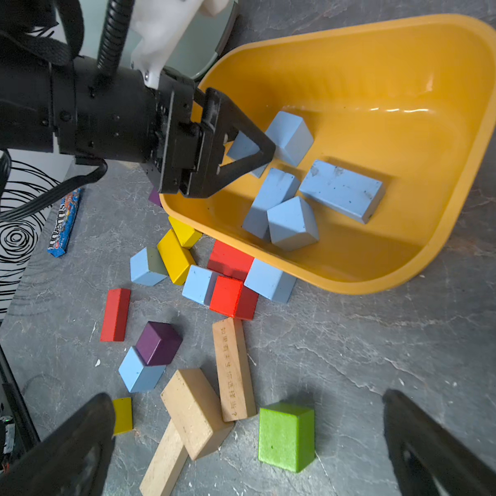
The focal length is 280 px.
**Question:** Does the blue building block at (x=348, y=191) stretch wider than 2 cm?
**Answer:** Yes.

**Question:** I'd like the distance from the camera to the blue building block at (x=348, y=191). (in cm) Reply in plain English.
**Answer:** Roughly 21.3 cm.

**Question:** Depth of the yellow tub at (x=394, y=90) from the viewer? (in cm) Reply in plain English.
**Answer:** It's 21.3 cm away.

**Question:** distance from camera to the yellow block at (x=177, y=259)? (in cm) Reply in plain English.
**Answer:** It's roughly 30.8 cm from the lens.

